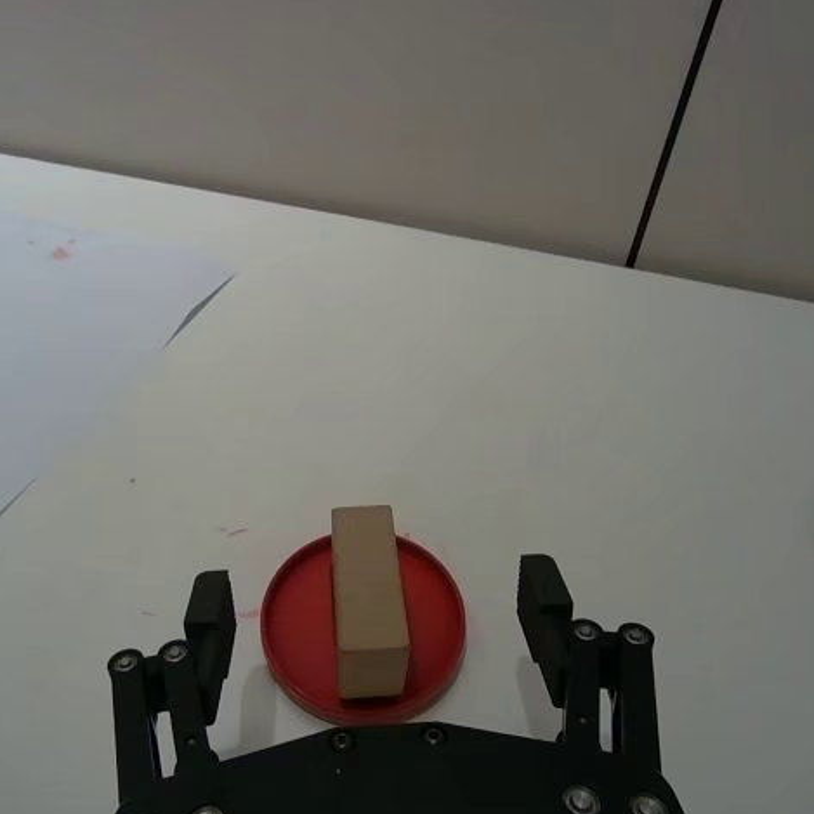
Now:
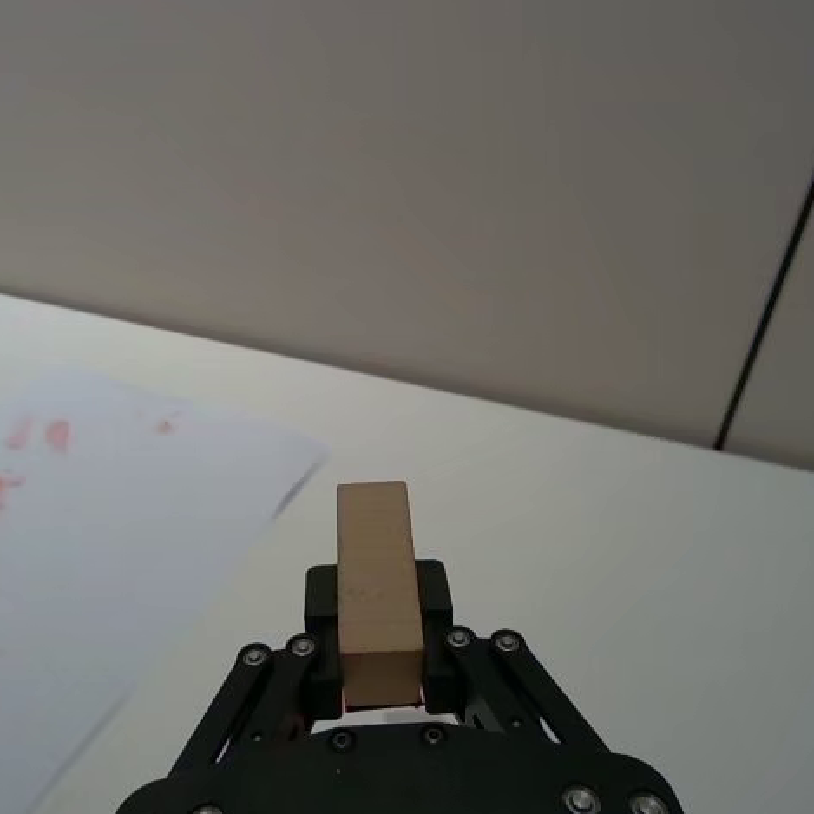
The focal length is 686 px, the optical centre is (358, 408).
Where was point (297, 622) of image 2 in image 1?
[195, 429]
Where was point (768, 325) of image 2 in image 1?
[679, 127]
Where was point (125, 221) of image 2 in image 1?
[4, 33]
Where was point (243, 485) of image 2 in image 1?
[143, 307]
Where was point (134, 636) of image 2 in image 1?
[24, 446]
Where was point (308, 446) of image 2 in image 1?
[212, 271]
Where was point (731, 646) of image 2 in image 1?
[624, 437]
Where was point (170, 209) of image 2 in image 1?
[53, 15]
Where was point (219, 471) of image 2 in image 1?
[117, 295]
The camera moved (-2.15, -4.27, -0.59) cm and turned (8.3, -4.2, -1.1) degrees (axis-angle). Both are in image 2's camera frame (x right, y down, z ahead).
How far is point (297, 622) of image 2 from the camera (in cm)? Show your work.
Match in image 1: (195, 429)
Lens distortion: small
Without the rotation = (195, 429) rotated by (-8.3, 4.2, 1.1) degrees = (244, 526)
Parallax in y = 526 - 622 = -96 px
Pixels from centre = 526 - 408 = 118 px
Depth = (focal length * move down - pixels from centre * move ahead) / parallax = (686 * (-4.27) - 118 * (-0.59)) / (-96) = (-2929.22 - (-69.62)) / (-96) = -2859.6 / (-96) = 29.8 cm
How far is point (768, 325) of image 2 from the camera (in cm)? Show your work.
Match in image 1: (679, 127)
Lens distortion: small
Without the rotation = (679, 127) rotated by (-8.3, 4.2, 1.1) degrees = (730, 236)
Parallax in y = 236 - 325 = -89 px
Pixels from centre = 236 - 408 = -172 px
Depth = (focal length * move down - pixels from centre * move ahead) / parallax = (686 * (-4.27) - (-172) * (-0.59)) / (-89) = (-2929.22 - 101.48) / (-89) = -3030.7 / (-89) = 34.1 cm
